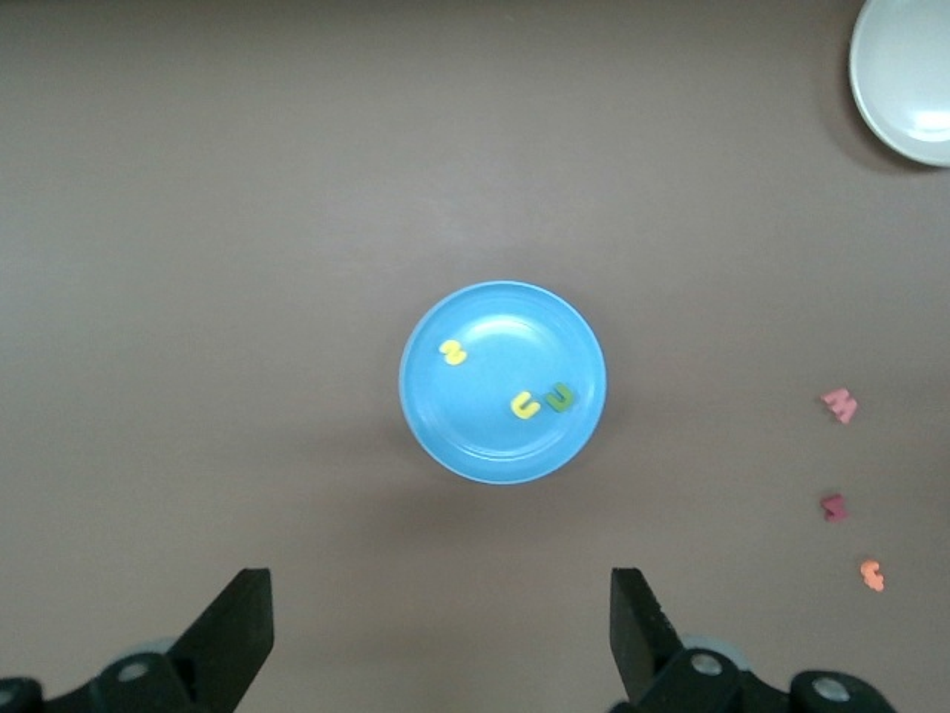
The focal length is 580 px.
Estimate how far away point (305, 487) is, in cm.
58.7
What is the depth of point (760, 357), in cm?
58.3
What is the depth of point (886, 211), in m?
0.57
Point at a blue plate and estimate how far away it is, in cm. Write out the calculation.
Pixel: (499, 340)
Opposite edges: (400, 383), (604, 383)
Span in the image = 604 - 400 = 204 px
Real span ≈ 19.8 cm
Distance = focal length × real span / span in the image = 580 × 19.8 / 204 = 56.3 cm
